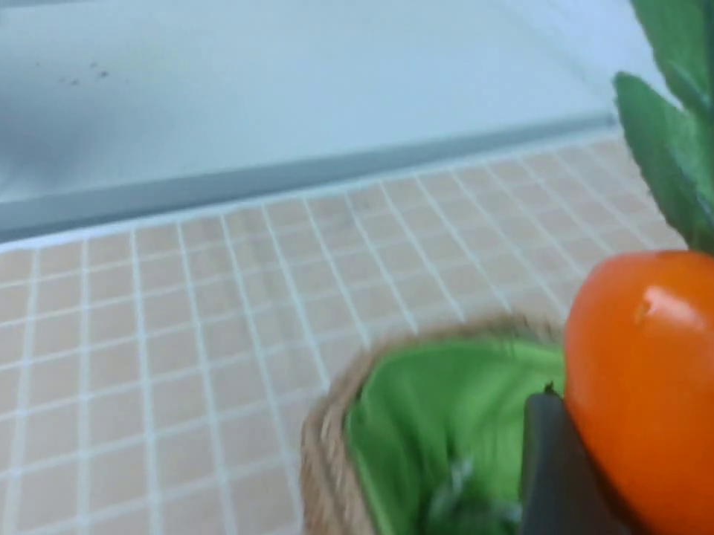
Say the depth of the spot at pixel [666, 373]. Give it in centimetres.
8.2
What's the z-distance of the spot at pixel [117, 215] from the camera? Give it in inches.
29.9
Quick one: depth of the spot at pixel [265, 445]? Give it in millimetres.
463
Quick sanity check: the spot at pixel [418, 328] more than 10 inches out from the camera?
Yes.
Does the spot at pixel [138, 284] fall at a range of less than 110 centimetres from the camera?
Yes.
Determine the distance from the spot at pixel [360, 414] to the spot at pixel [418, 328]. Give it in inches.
9.4
